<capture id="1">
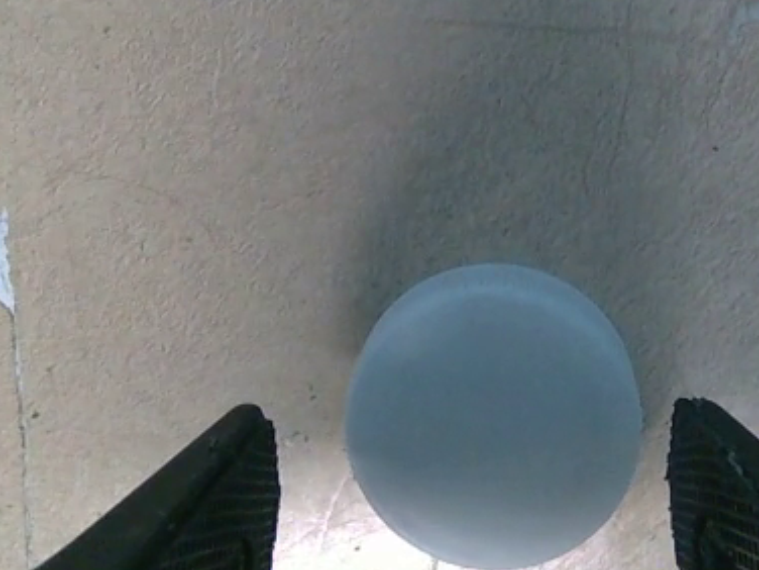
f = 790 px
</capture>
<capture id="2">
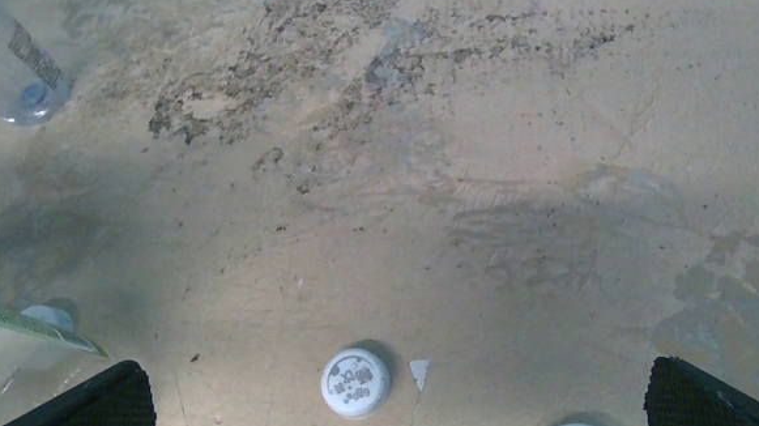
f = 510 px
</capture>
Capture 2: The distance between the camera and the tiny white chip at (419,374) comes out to 236 millimeters.
